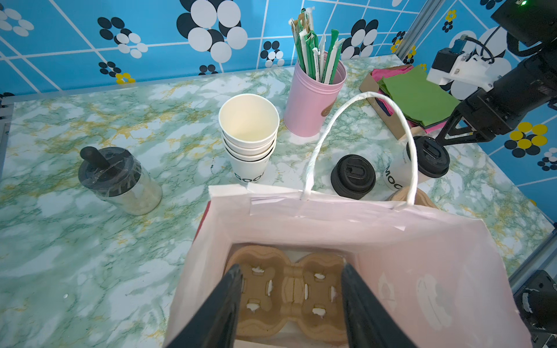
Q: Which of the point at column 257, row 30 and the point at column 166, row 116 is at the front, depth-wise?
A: The point at column 166, row 116
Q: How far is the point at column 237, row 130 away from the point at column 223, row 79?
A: About 0.269 metres
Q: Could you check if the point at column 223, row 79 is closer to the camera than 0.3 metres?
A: No
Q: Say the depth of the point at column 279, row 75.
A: About 0.588 metres
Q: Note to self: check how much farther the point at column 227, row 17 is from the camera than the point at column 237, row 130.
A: About 0.135 metres
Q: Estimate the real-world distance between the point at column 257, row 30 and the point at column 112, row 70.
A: About 0.359 metres
